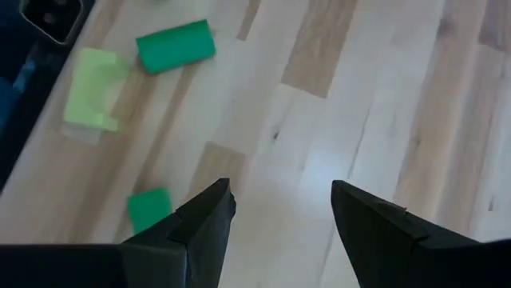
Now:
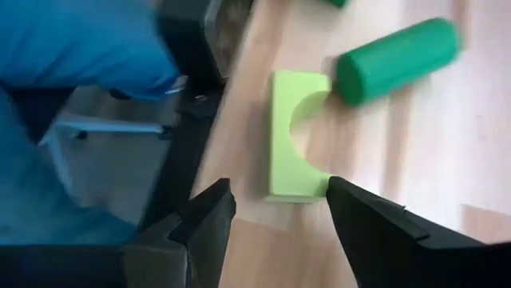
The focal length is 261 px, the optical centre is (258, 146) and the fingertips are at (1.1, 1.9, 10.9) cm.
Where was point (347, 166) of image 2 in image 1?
[141, 110]
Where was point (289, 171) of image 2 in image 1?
[79, 109]
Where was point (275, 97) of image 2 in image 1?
[77, 64]
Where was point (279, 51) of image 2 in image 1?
[113, 26]
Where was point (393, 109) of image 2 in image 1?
[183, 75]
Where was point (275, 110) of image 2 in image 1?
[75, 73]
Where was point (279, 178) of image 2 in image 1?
[72, 112]
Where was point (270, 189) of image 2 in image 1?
[63, 117]
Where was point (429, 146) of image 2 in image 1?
[200, 102]
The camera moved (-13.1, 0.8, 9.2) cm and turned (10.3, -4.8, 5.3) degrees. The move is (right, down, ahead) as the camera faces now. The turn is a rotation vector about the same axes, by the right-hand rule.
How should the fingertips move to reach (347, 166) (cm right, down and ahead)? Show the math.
Same point in image 1: (141, 110)
Lens distortion: small
Without the rotation = (141, 110) rotated by (-10.3, 4.8, -5.3) degrees = (166, 167)
Shift in x = 166 − 347 = -181 px
Pixels from centre = 166 − 258 = -92 px
Depth = (focal length × move right − pixels from centre × move ahead) / shift = (261 × (-13.1) − (-92) × 9.2) / (-181) = (-3419.1 − (-846.4)) / (-181) = -2572.7 / (-181) = 14.2 cm
Right of the camera = (x − centre x) × depth / focal length = (347 − 258) × 14.2 / 261 = 4.8 cm
Down from the camera = (y − centre y) × depth / focal length = (166 − 146) × 14.2 / 261 = 1.1 cm
From the fingertips = (right, down, depth) − fingertips = (4.8, 1.1, 14.2) − (1.1, 1.9, 10.9) = (3.7, -0.8, 3.3) cm
Between the fingers? no
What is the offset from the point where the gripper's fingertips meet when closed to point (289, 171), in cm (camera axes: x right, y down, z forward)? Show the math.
Same point in image 1: (79, 109)
Lens distortion: small
Without the rotation = (79, 109) rotated by (-10.3, 4.8, -5.3) degrees = (110, 172)
Shift in x = 110 − 289 = -179 px
Pixels from centre = 110 − 258 = -148 px
Depth = (focal length × move right − pixels from centre × move ahead) / shift = (261 × (-13.1) − (-148) × 9.2) / (-179) = (-3419.1 − (-1361.6)) / (-179) = -2057.5 / (-179) = 11.5 cm
Right of the camera = (x − centre x) × depth / focal length = (289 − 258) × 11.5 / 261 = 1.4 cm
Down from the camera = (y − centre y) × depth / focal length = (171 − 146) × 11.5 / 261 = 1.1 cm
From the fingertips = (right, down, depth) − fingertips = (1.4, 1.1, 11.5) − (1.1, 1.9, 10.9) = (0.3, -0.8, 0.6) cm
Between the fingers? maybe
